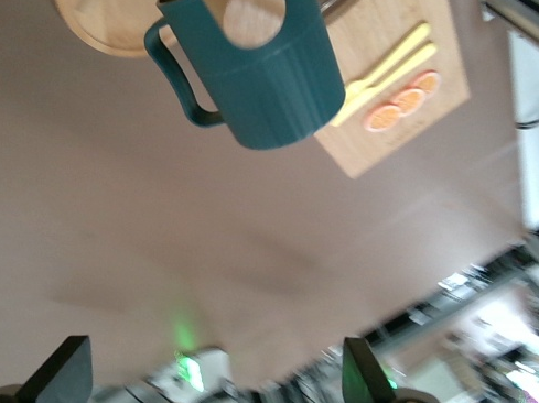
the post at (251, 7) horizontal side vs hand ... Right
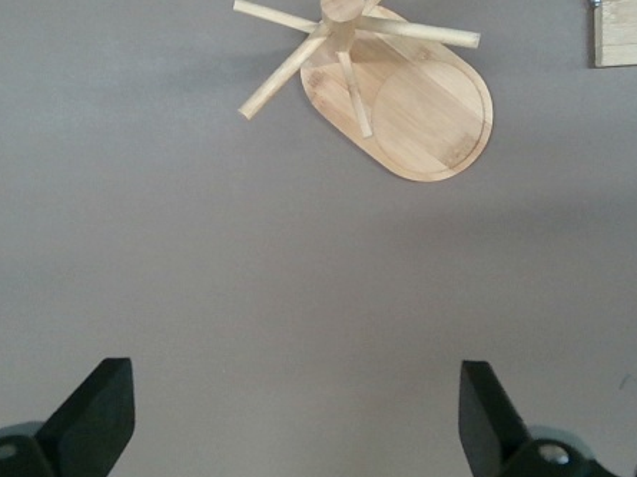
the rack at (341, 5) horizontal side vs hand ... Right
